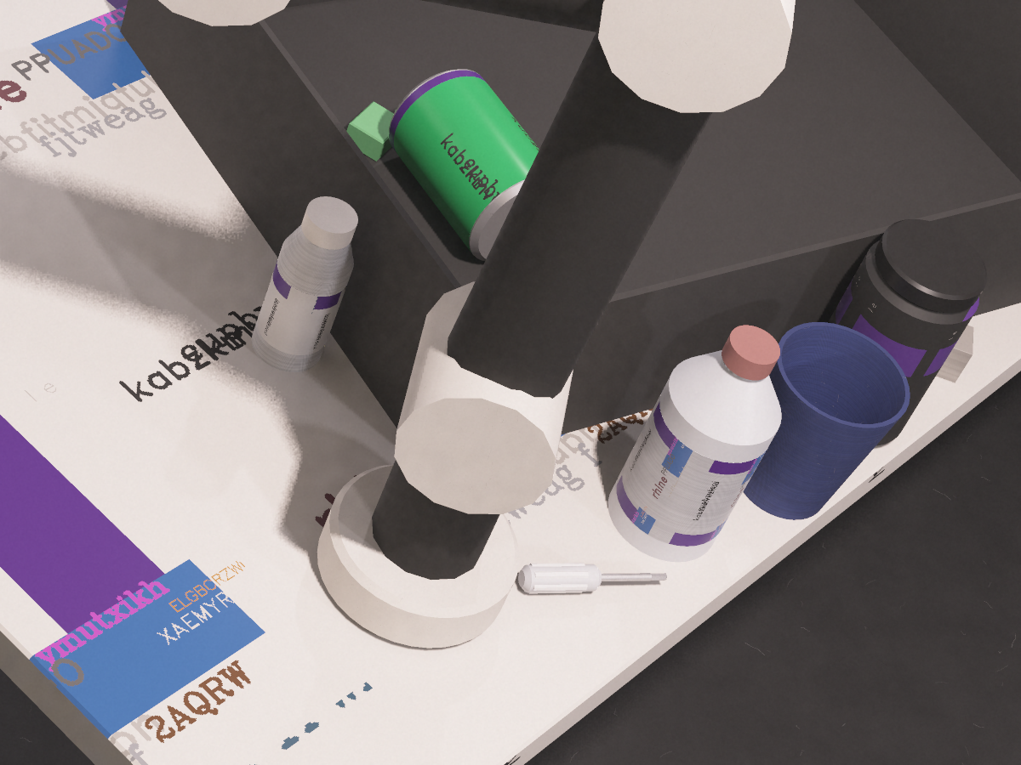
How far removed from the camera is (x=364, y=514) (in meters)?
1.37

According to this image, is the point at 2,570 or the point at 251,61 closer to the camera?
the point at 2,570

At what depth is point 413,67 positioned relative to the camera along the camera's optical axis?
170.8 cm

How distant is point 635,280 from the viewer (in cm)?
162.6

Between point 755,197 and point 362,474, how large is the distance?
454 mm

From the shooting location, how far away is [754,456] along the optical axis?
1.41 meters

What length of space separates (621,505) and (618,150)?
371 millimetres

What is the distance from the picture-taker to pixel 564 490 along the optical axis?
1479mm

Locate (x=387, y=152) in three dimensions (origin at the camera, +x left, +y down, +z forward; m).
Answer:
(0.081, -0.151, 1.638)

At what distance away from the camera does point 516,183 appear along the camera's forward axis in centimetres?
154.3

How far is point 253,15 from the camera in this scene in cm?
111.7

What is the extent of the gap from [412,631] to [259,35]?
389 millimetres

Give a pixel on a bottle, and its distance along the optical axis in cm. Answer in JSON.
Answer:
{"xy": [306, 287], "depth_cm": 142.8}

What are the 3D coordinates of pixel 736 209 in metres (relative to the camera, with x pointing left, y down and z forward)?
(-0.155, -0.119, 1.710)

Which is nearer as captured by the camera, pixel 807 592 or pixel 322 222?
pixel 322 222

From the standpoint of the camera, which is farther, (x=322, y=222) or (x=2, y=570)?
(x=322, y=222)

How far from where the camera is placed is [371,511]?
4.506ft

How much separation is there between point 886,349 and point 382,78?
40.4 cm
